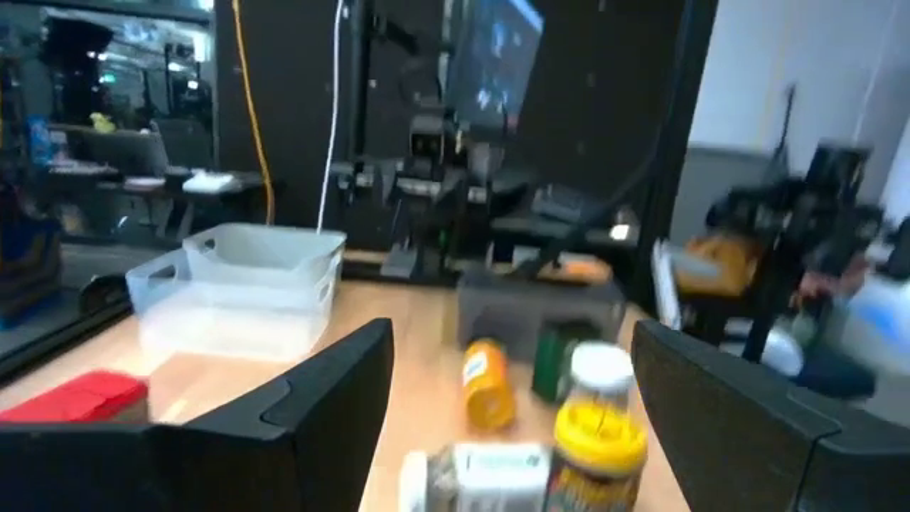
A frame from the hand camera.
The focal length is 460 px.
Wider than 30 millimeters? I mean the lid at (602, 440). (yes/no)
yes
